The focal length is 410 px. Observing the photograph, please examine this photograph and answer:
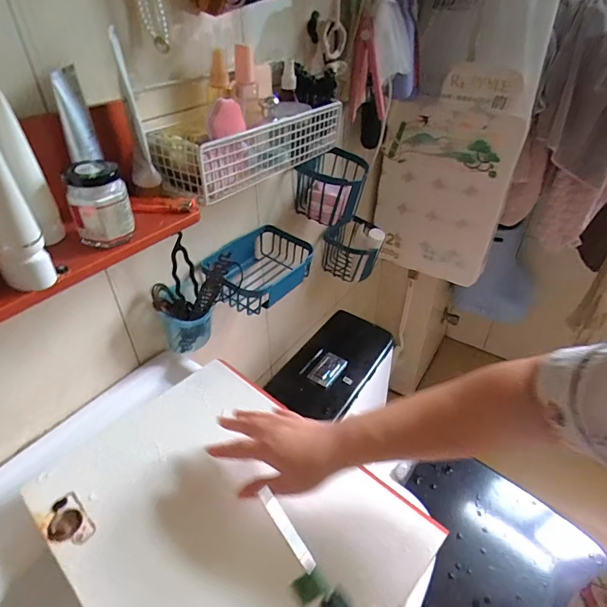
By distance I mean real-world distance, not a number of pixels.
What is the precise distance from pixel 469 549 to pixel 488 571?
0.045 meters

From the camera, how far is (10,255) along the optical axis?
322 mm

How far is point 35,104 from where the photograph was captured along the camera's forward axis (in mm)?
399

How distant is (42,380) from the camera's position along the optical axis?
0.514m

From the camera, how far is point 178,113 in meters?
0.535

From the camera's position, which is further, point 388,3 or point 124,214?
point 388,3

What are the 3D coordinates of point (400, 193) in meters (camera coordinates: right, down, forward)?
(0.245, -0.278, 1.041)

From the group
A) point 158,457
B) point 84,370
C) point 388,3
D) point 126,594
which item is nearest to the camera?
point 126,594

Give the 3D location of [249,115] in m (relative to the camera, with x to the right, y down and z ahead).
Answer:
(-0.077, -0.266, 0.583)

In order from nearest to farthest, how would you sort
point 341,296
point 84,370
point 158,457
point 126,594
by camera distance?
point 126,594
point 158,457
point 84,370
point 341,296

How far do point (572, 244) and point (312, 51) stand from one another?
2.592ft

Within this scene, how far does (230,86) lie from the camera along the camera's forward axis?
1.804 feet

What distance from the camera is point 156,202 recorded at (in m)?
0.461

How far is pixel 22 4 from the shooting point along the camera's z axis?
14.53 inches

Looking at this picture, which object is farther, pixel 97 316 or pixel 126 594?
pixel 97 316

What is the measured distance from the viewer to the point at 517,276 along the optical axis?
54.44 inches

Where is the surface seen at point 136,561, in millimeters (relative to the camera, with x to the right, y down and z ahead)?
(-165, 256, 407)

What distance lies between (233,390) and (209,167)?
0.300 meters

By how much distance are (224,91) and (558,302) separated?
1.440m

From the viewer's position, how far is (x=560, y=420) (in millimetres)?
330

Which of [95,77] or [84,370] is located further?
[84,370]

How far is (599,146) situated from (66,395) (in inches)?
41.94

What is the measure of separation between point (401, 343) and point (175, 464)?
3.500ft
